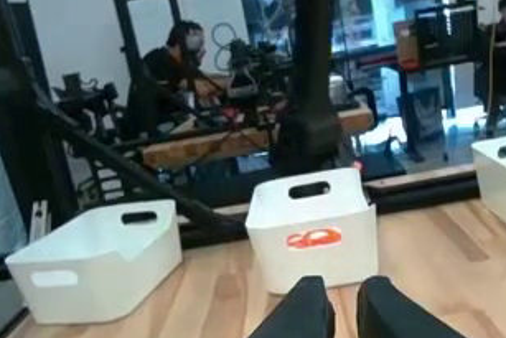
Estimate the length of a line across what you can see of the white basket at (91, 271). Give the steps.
Real span ~ 19.8 cm
Edge pixels: (27, 302), (177, 227)
Span in pixels = sqrt((177 - 27)**2 + (302 - 227)**2) = 168 px
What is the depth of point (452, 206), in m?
0.752
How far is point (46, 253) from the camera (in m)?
0.644
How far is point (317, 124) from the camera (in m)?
0.705
